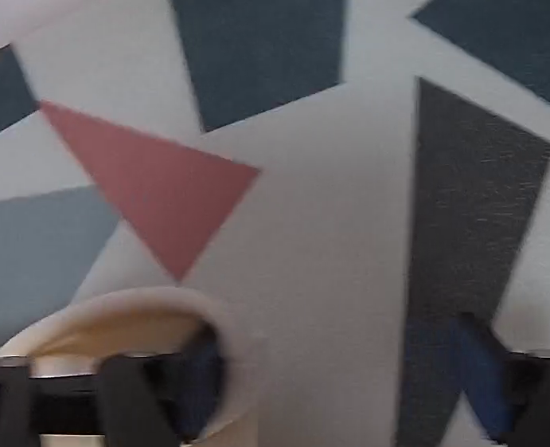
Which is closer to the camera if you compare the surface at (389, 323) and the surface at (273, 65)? The surface at (389, 323) is in front.
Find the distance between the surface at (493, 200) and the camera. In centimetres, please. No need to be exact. 20 cm or so.
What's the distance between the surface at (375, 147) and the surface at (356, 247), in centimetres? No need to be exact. Approximately 4 cm.
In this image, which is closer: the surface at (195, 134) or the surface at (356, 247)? I'd say the surface at (356, 247).
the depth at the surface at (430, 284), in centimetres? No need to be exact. Somewhere near 19 cm.
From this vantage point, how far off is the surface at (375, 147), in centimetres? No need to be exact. The depth is 22 cm.
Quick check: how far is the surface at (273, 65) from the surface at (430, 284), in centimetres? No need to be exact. 12 cm or so.
